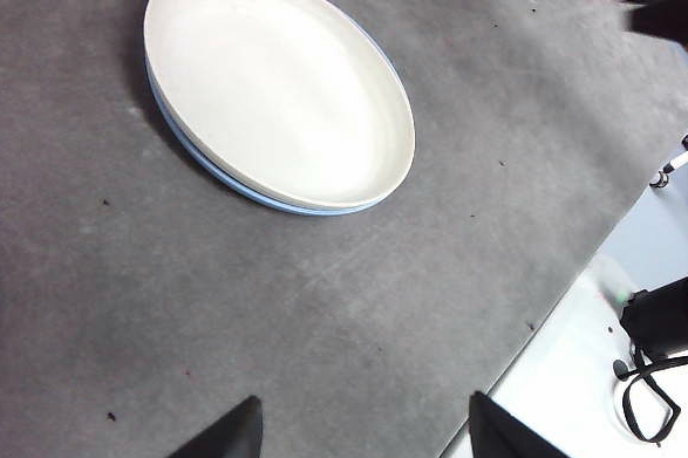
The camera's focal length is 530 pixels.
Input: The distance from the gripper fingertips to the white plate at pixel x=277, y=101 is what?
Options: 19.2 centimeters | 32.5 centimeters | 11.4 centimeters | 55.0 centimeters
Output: 32.5 centimeters
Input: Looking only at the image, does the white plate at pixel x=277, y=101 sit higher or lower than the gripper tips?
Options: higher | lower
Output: higher
